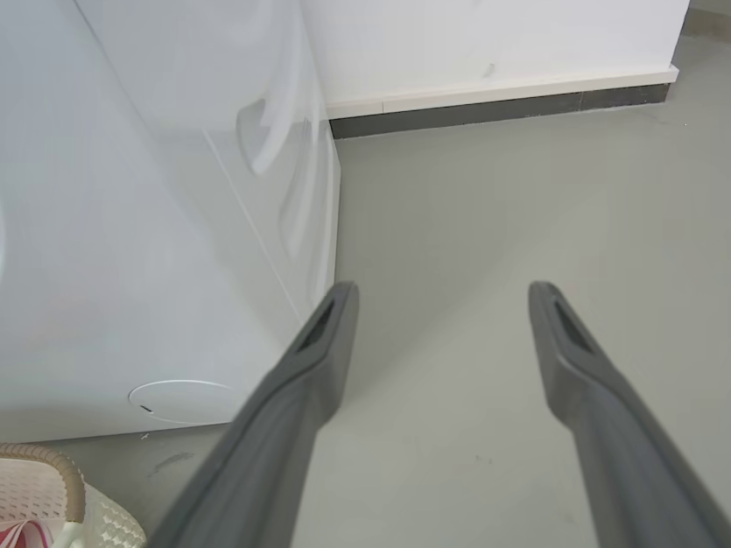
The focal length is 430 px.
depth at the dark skirting at (500,108): 32.8 inches
the washing machine at (98,222) to the dark skirting at (500,108) dist: 30.1 inches
Distance (point (523,172), point (549,90)): 7.5 inches
point (523,172) depth from viewpoint: 29.3 inches
the washing machine at (98,222) distance from lens: 10.7 inches
